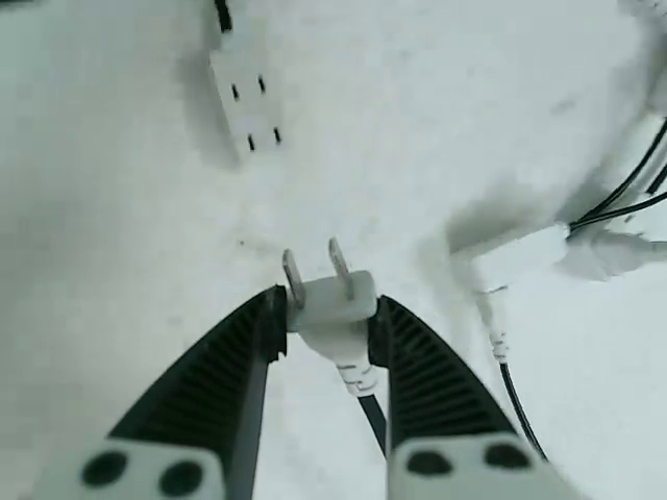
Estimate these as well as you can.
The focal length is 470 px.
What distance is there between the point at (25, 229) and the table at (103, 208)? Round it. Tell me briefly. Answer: I'd say 3 cm.
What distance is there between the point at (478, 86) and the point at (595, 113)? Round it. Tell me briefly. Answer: I'd say 7 cm.
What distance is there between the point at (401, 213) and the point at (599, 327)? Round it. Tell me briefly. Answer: I'd say 14 cm.
